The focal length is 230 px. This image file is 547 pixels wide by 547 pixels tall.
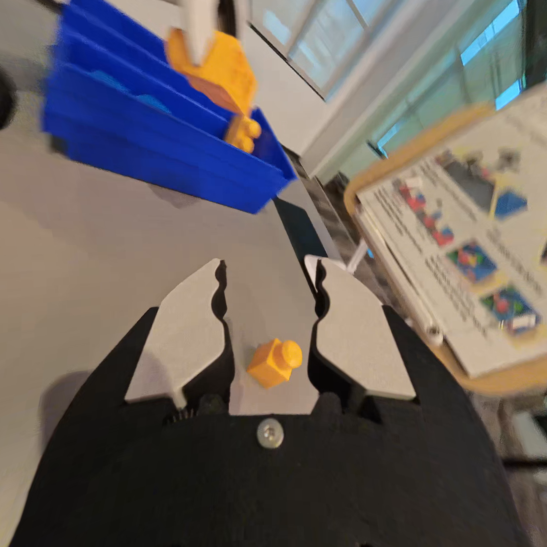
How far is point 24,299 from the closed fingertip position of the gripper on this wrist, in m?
0.186

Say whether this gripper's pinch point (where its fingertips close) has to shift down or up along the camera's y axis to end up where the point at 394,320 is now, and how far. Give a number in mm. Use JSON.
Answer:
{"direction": "down", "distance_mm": 24}

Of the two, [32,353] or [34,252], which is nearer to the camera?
[32,353]

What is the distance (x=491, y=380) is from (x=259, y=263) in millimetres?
311

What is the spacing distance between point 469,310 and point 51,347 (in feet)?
1.329

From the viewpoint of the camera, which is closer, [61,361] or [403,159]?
[61,361]

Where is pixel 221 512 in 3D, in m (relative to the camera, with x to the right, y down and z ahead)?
(-0.009, 0.042, 0.040)

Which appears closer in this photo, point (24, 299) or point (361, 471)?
point (361, 471)

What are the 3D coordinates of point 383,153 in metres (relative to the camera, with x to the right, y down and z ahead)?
(1.907, -2.090, 3.984)

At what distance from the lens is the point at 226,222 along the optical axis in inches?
14.48

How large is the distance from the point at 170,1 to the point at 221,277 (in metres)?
0.210

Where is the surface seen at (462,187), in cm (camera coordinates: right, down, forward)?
(25.5, -11.6, 30.9)

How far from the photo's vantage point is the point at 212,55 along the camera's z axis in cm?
17.3

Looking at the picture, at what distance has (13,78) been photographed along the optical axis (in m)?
0.267

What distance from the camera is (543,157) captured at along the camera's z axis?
27.7 centimetres

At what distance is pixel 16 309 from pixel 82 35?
377 millimetres

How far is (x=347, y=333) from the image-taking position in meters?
0.080

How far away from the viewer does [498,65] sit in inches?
129.01

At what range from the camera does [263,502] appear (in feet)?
0.134

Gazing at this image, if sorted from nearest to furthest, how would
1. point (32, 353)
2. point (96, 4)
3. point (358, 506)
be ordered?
point (358, 506) → point (32, 353) → point (96, 4)

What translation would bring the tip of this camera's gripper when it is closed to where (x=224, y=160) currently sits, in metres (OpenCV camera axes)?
(-0.064, -0.143, 0.159)

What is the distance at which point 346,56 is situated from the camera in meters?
2.596

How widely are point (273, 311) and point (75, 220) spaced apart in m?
0.243

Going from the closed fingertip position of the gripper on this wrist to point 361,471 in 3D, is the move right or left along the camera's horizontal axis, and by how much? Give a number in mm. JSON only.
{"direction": "right", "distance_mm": 19}

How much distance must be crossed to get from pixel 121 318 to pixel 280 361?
150 millimetres

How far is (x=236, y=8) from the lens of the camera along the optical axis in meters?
0.201

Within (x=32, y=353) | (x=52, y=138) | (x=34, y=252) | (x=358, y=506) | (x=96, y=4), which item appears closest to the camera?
(x=358, y=506)
